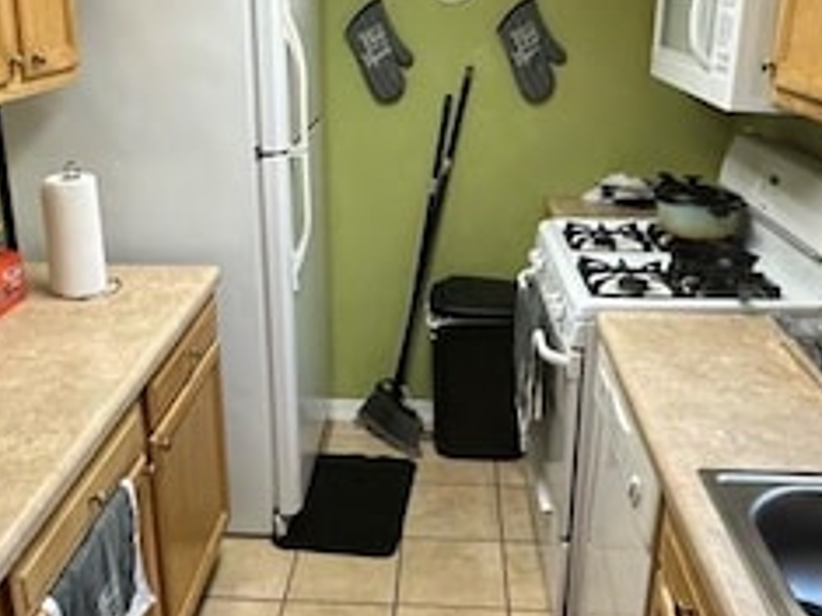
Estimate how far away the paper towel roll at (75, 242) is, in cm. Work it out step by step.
Edges: (67, 167), (81, 300)
Physical span ~ 32.9 cm
Apparent span = sqrt((81 - 67)**2 + (300 - 167)**2) = 134 px
Focal length ~ 880 px
Distance from the camera = focal length * physical span / apparent span = 880 * 32.9 / 134 = 216.1 cm
